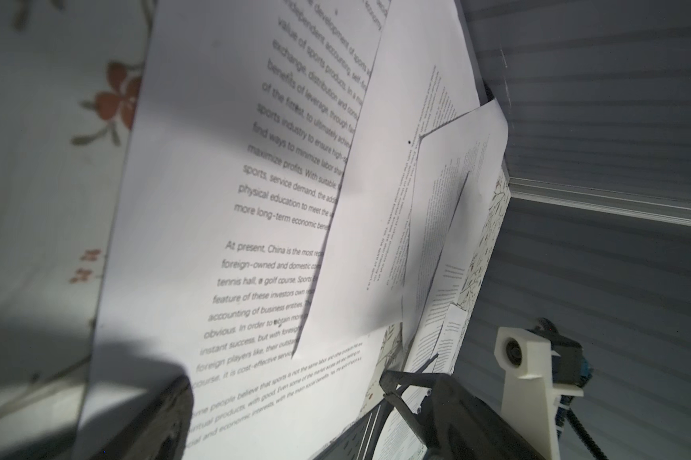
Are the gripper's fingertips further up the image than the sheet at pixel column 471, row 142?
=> no
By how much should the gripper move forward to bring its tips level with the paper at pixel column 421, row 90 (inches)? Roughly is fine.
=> 5 in
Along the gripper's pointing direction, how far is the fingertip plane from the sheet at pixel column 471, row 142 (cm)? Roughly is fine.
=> 22 cm
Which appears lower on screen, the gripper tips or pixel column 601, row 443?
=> pixel column 601, row 443
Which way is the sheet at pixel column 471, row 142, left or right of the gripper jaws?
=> right
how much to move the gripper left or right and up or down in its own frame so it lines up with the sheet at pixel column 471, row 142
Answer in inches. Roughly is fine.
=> right 7 in / up 2 in
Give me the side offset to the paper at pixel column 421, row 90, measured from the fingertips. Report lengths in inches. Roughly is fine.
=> right 3 in
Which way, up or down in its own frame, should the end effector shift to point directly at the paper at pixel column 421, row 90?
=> up
